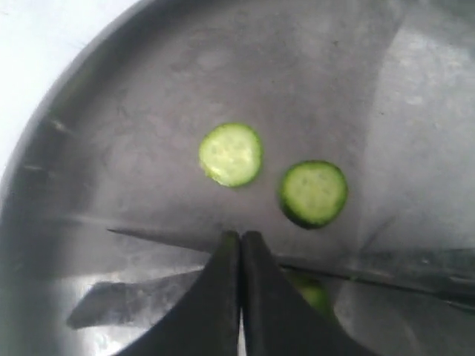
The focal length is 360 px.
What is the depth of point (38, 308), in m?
0.126
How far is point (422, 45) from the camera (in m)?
0.156
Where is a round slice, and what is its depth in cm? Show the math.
Position in the image: (231, 148)
Endpoints: (199, 155), (262, 155)
Size in the image = 262 - 199 = 63 px
Physical size ≈ 2.4 cm
Depth = focal length × physical size / size in the image = 360 × 2.4 / 63 = 13.7 cm
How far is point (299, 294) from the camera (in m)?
0.081
